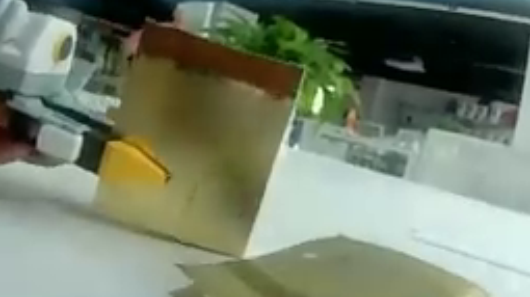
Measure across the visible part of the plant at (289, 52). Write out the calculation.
True size ≈ 28.8 cm
Edge pixels: (255, 22), (352, 107)
Apparent size = √((352 - 255)² + (107 - 22)²) = 129 px
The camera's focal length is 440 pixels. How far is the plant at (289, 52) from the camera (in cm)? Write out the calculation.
Depth = focal length · true size / apparent size = 440 · 28.8 / 129 = 98.2 cm
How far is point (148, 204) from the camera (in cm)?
31.8
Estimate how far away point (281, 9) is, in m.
5.86
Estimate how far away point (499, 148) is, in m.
1.10
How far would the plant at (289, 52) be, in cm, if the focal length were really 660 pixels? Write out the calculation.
Depth = focal length · true size / apparent size = 660 · 28.8 / 129 = 147.3 cm
